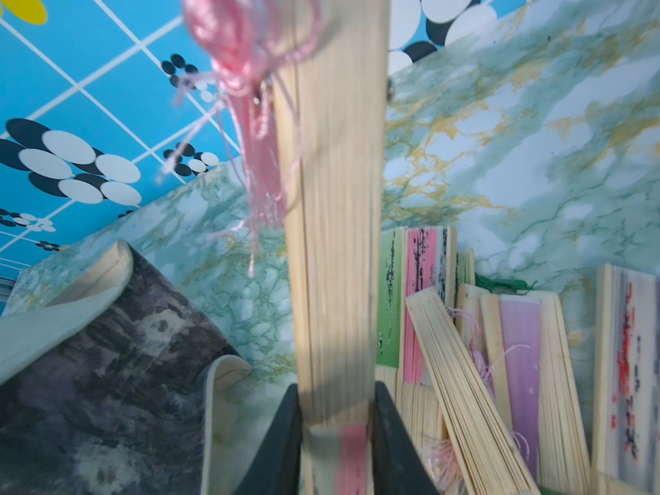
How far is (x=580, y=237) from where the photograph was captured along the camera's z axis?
0.673 ft

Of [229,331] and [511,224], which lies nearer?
[511,224]

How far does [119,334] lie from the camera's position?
0.613 ft

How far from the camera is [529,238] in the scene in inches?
8.58

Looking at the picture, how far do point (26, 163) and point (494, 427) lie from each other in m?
0.612

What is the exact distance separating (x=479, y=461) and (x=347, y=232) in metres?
0.163

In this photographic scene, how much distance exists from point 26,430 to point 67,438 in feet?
0.063

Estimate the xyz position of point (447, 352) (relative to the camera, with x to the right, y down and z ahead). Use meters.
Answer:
(0.075, 0.063, 0.181)

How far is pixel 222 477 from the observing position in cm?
23.4

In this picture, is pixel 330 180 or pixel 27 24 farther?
pixel 27 24

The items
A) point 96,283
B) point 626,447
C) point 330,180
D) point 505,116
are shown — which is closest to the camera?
point 330,180

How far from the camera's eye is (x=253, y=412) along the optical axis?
248 millimetres

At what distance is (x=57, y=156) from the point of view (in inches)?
15.19

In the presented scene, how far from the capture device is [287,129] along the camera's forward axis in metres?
0.058

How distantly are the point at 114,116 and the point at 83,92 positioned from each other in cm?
3.6

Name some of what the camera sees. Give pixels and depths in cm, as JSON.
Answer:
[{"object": "pale bamboo folding fan", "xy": [335, 215], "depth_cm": 6.4}, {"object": "pink tassel", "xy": [252, 108], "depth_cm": 5.6}]

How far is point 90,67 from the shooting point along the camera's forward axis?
12.05 inches

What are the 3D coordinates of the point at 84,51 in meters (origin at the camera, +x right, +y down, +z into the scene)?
(-0.272, -0.202, 0.294)
